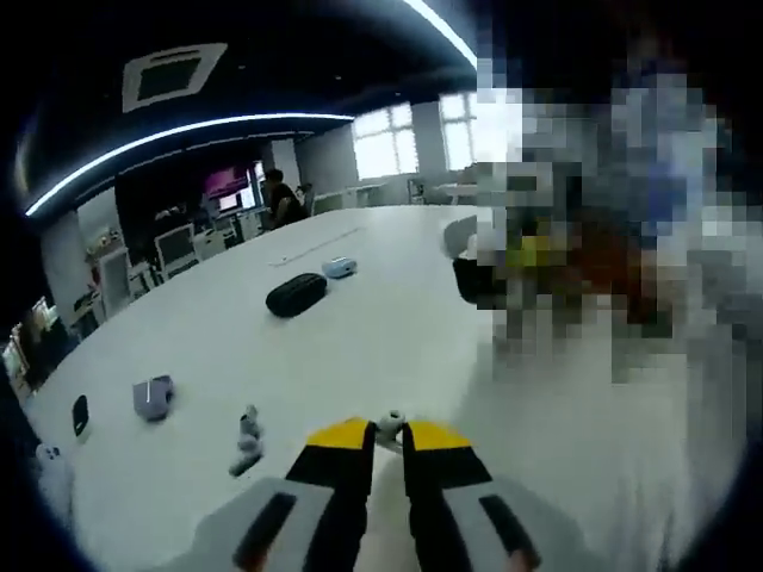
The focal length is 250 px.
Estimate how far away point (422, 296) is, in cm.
30.2
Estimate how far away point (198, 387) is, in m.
0.198
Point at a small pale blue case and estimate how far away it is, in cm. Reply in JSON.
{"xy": [342, 267], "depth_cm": 38.8}
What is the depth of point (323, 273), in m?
0.420
